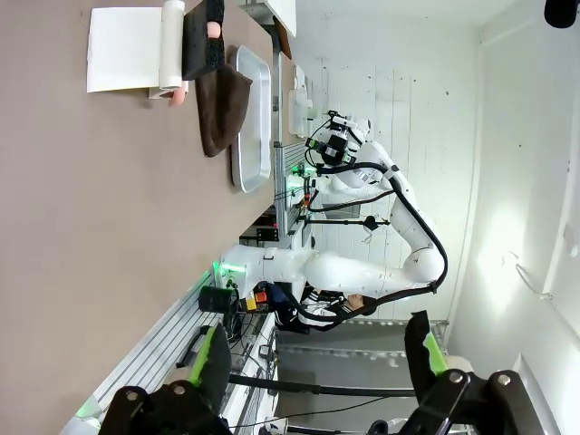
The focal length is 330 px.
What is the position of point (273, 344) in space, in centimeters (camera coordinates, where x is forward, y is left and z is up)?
(136.1, 7.4, -52.9)

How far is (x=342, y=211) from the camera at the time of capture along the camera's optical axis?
9.631ft

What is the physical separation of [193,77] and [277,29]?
3.235 meters

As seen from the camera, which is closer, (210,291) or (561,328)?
(210,291)

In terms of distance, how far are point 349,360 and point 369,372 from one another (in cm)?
29.0

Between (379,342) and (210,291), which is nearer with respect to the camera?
(210,291)

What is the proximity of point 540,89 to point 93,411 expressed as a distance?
2.928 metres

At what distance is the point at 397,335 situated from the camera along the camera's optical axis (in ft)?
12.540

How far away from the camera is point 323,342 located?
378.1cm

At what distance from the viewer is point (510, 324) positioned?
225.7cm

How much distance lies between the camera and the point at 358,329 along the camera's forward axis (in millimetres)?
3990

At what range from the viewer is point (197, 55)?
0.307m

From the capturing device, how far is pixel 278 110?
1.989 m

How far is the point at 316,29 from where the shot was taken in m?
3.195

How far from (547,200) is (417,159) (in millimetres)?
1684

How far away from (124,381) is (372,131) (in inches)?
132.97

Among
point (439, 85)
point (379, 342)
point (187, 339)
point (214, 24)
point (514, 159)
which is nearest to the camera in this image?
point (214, 24)

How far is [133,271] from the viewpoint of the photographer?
0.412m

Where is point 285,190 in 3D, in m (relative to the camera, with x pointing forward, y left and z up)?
(2.078, 0.033, 0.202)

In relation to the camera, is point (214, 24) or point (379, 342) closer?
point (214, 24)

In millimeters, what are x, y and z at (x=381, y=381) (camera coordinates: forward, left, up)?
(3122, -960, -1675)

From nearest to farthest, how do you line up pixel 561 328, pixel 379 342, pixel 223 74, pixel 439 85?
pixel 223 74 → pixel 561 328 → pixel 439 85 → pixel 379 342

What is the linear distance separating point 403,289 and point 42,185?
961mm
